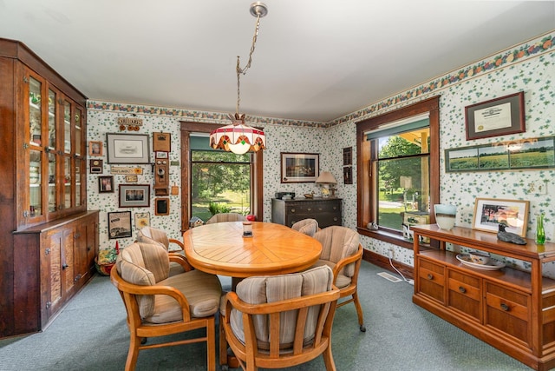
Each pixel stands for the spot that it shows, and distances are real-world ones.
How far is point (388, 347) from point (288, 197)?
2.86 metres

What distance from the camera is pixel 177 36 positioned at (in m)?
2.16

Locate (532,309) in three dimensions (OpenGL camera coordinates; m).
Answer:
(1.87, -0.91, -1.86)

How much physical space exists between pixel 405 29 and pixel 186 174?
3.60m

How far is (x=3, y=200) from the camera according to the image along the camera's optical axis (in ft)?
7.23

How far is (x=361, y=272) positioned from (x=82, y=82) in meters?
4.54

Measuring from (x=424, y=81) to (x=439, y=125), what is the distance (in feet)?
1.95

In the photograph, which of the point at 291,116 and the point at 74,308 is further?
the point at 291,116

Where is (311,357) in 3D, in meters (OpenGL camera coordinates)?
(0.19, -0.94, -1.40)

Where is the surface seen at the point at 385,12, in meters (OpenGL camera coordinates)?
(0.79, 1.27, -1.87)

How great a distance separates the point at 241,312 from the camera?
1326 mm

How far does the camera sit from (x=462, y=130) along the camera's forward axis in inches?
112

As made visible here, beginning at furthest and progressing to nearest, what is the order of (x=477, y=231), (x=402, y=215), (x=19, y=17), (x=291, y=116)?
1. (x=291, y=116)
2. (x=402, y=215)
3. (x=477, y=231)
4. (x=19, y=17)

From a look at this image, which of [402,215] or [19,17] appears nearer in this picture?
[19,17]

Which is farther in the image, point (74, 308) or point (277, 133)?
point (277, 133)

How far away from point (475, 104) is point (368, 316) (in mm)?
2472

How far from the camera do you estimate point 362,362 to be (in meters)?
1.89

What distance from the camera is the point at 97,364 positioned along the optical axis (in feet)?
6.19

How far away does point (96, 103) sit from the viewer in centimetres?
388

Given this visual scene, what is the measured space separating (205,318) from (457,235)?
2.35 metres

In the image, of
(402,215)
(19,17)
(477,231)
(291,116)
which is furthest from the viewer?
(291,116)

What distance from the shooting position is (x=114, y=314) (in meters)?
2.59

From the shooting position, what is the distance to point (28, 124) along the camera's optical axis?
7.79ft
